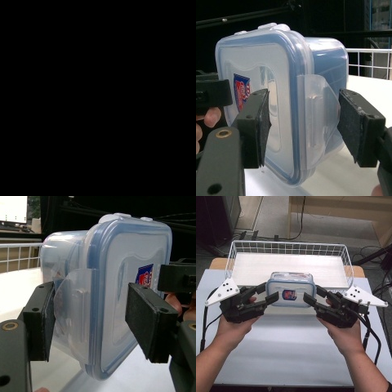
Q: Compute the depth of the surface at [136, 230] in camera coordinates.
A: It's about 11 centimeters away.
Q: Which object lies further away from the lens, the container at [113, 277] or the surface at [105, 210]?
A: The surface at [105, 210] is the farther one.
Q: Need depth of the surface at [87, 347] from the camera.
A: Approximately 10 centimeters.
